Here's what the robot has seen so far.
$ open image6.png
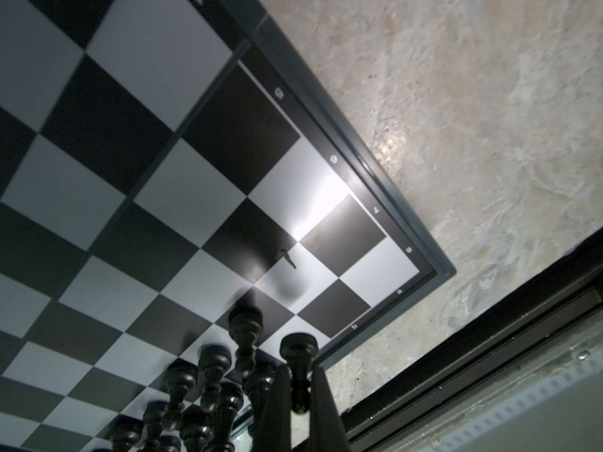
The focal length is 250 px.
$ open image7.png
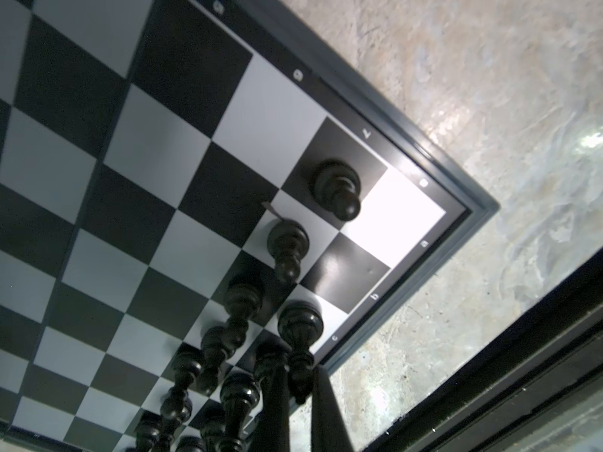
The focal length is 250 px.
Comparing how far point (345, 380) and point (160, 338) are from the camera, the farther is point (345, 380).
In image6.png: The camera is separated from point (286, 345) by 3.8 in.
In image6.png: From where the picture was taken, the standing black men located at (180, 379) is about 4.8 in away.
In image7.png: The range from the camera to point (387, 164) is 3.5 in.
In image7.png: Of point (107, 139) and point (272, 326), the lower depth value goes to point (107, 139).
